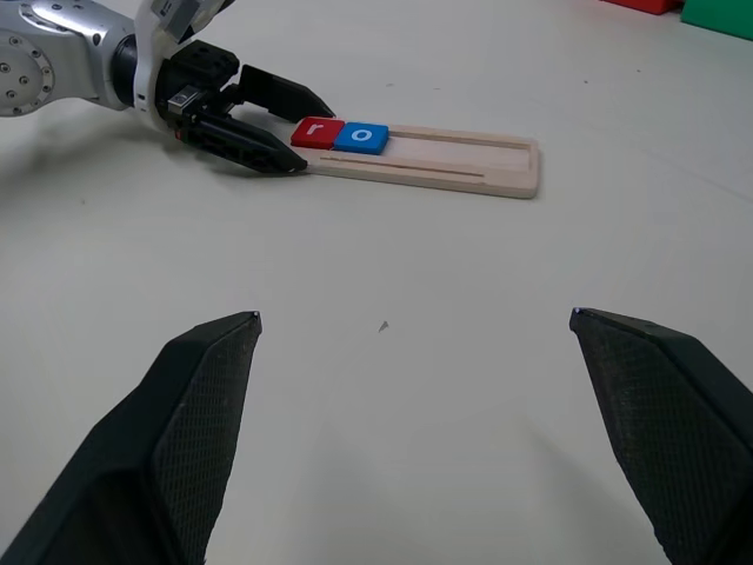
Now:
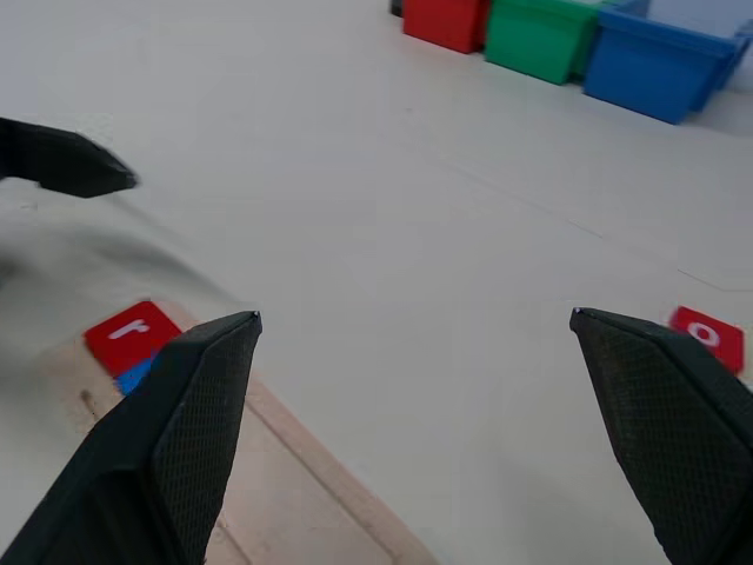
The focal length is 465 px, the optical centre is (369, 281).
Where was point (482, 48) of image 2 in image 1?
[679, 7]
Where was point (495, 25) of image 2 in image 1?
out of view
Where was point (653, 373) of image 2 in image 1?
on the gripper
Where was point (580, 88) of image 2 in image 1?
out of view
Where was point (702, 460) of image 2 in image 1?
on the gripper
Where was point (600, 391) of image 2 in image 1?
on the gripper
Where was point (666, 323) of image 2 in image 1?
out of view
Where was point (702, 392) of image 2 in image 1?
on the gripper
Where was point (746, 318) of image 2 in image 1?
out of view
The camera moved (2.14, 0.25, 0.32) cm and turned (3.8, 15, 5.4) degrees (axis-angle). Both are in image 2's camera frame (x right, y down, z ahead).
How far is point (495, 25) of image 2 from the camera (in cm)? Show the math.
In image 1: out of view, so can't triangulate
Estimated depth ≈ 48.8 cm
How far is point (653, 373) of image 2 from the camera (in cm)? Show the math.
In image 1: it moves with the camera, so can't triangulate
Estimated depth ≈ 7.5 cm
